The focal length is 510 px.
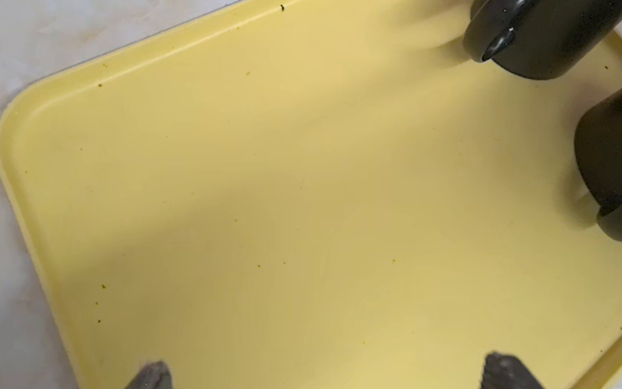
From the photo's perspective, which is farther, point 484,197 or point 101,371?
point 484,197

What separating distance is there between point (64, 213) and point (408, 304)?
0.577ft

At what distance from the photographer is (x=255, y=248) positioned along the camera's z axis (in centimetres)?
26.6

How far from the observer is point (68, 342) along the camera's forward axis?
0.233m

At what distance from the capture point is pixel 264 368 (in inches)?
9.86

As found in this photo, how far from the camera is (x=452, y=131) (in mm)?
308

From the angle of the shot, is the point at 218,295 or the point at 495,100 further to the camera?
the point at 495,100

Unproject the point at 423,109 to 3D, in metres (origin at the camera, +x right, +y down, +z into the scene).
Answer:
(0.070, -0.051, 0.310)

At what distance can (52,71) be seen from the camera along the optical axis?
280 mm

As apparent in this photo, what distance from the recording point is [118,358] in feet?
0.792

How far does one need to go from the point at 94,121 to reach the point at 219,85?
69 millimetres

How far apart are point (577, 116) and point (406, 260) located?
6.16 inches

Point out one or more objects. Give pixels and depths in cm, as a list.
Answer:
- yellow tray (300, 182): 28.1 cm

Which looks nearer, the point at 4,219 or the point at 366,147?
the point at 4,219

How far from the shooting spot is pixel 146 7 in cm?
30.2

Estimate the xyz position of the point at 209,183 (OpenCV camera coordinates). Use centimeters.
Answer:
(-5.3, -0.7, 27.3)

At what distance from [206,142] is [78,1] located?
11.7cm

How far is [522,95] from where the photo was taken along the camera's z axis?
12.84 inches
